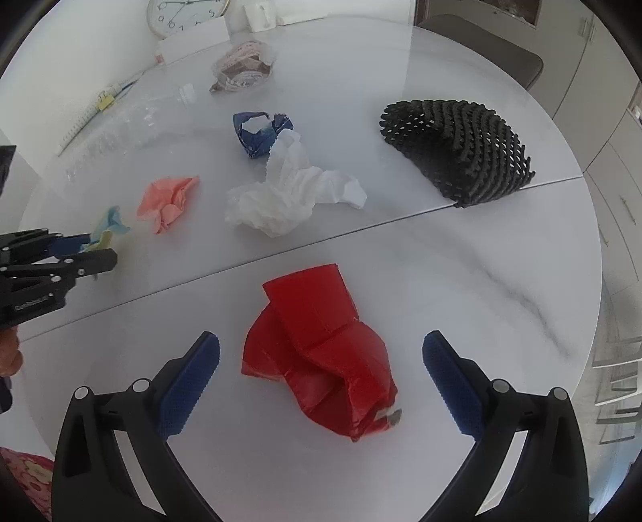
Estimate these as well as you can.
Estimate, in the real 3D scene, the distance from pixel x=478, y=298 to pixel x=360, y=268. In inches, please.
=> 3.3
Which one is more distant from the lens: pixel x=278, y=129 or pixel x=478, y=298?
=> pixel x=278, y=129
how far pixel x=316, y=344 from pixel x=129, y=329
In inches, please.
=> 6.0
